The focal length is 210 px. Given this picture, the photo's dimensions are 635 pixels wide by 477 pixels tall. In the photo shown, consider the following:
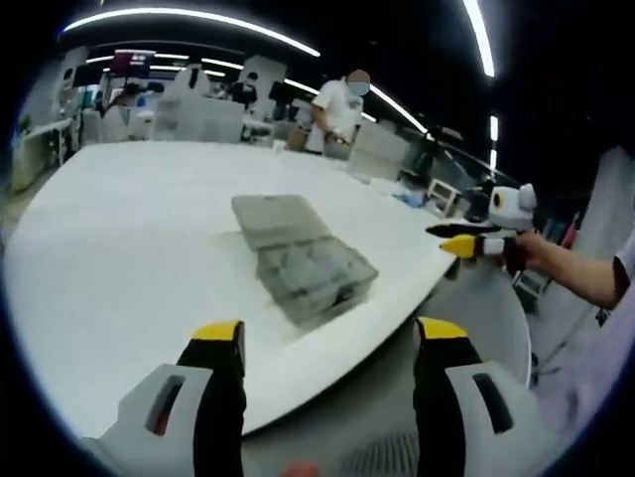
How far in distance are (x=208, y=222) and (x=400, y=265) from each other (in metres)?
0.439

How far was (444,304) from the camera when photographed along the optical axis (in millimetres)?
318

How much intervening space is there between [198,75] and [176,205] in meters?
2.208

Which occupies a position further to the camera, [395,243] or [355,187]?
[355,187]

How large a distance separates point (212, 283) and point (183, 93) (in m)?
2.321

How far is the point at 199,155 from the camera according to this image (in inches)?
28.84

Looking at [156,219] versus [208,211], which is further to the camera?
[208,211]

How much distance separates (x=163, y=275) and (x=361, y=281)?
0.959ft

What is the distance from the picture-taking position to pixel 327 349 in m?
0.233

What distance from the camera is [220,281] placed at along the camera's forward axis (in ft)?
0.876

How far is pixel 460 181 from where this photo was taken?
14.735ft

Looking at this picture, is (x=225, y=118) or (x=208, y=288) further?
(x=225, y=118)

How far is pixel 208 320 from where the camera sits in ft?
0.679

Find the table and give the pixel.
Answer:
[119, 258]

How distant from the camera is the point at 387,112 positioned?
4742 mm

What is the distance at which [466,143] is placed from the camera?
13.836 ft

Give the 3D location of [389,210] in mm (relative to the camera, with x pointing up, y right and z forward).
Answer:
(91, 277, 887)

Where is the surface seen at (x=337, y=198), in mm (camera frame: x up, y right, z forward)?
(121, 45, 772)
